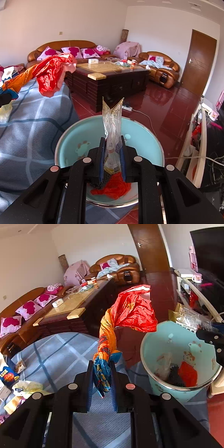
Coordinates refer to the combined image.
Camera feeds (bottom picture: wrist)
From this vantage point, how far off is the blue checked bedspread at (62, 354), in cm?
31.7
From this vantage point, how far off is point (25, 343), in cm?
151.3
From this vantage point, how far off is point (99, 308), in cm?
133.3
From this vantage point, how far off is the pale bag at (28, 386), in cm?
19.7
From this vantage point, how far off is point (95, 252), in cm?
299.5
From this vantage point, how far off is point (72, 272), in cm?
302.7
